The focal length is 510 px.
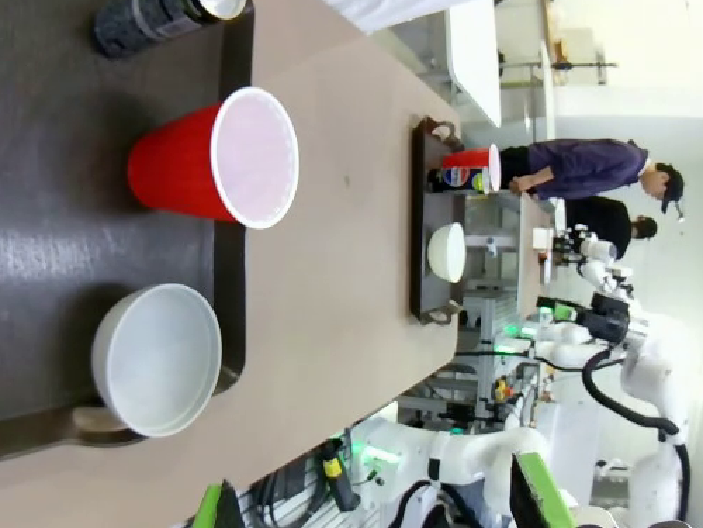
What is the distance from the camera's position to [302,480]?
87.6 centimetres

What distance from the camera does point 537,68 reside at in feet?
12.623

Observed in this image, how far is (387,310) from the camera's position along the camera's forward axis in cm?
85.4

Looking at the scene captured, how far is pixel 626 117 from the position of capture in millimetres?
3634

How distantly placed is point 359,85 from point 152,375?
0.512 m

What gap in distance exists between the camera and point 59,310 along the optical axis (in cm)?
32.4

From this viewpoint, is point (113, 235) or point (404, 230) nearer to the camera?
point (113, 235)

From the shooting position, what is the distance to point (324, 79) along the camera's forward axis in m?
0.632

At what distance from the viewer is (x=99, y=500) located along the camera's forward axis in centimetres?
36.2

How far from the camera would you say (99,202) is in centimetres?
35.1

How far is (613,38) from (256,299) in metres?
4.236

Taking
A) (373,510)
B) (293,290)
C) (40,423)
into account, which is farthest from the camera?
(373,510)

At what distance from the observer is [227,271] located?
47.1cm

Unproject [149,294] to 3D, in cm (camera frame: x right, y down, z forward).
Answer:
(-14.9, 2.2, 35.7)

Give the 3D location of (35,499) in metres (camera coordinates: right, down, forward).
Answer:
(-0.241, 0.177, 0.307)

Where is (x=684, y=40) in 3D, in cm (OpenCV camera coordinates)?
(268.0, -183.0, 322.2)

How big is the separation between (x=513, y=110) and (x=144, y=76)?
3.923 metres

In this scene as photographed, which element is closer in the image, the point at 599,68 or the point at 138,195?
the point at 138,195

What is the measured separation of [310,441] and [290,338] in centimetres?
15.1

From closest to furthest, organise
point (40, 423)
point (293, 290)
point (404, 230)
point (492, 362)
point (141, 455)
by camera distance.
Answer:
point (40, 423)
point (141, 455)
point (293, 290)
point (404, 230)
point (492, 362)

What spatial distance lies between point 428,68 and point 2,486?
3.978 feet

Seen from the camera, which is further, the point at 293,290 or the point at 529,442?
the point at 529,442

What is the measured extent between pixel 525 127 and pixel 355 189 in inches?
137.35
